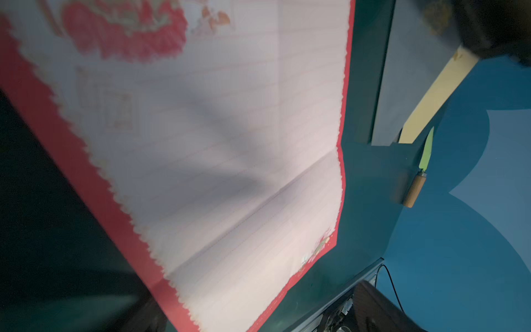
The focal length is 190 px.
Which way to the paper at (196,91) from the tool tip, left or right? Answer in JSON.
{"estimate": "left"}

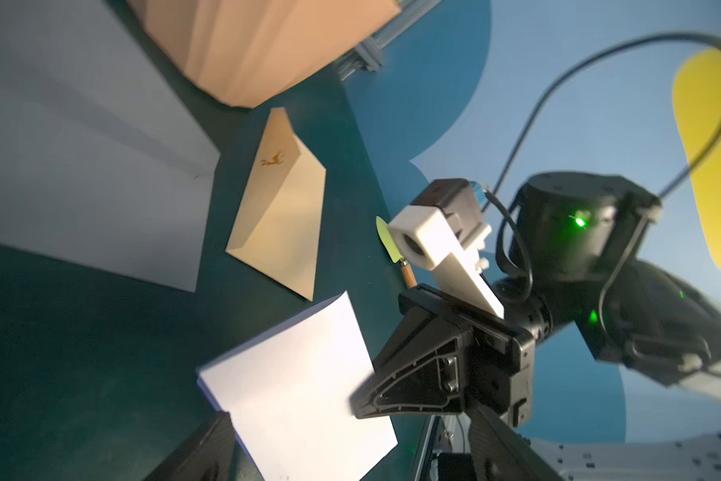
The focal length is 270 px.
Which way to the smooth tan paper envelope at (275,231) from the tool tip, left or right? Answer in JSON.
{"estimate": "left"}

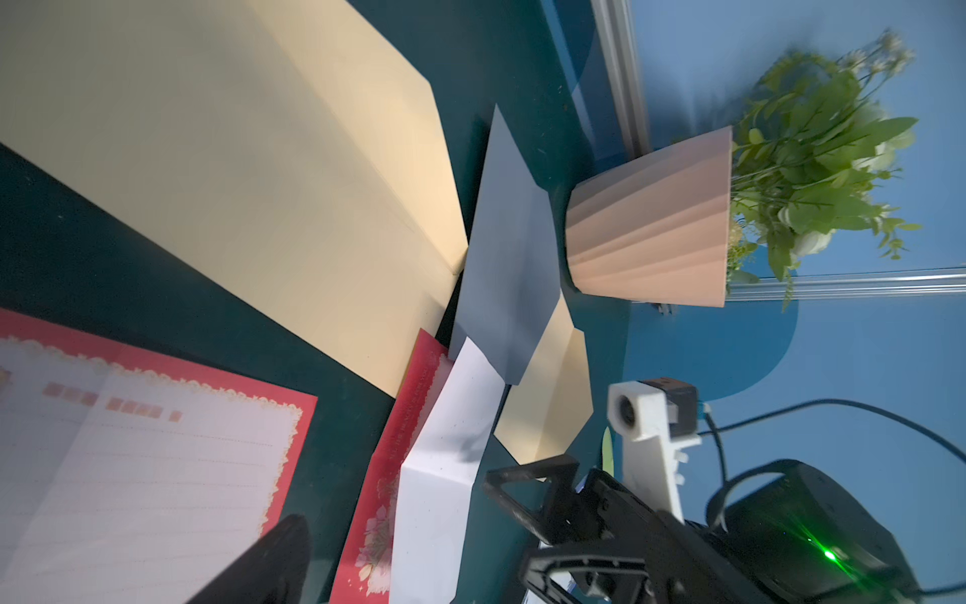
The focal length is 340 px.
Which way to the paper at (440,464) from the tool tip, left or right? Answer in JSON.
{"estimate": "left"}

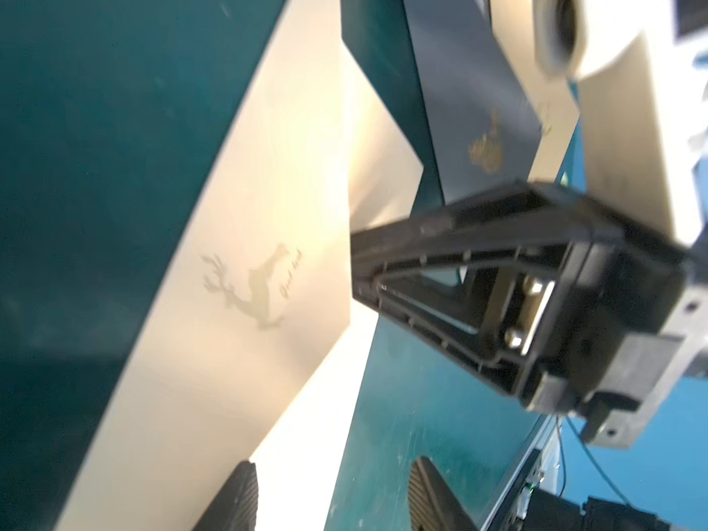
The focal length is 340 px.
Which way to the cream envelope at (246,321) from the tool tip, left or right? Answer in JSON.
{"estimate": "left"}

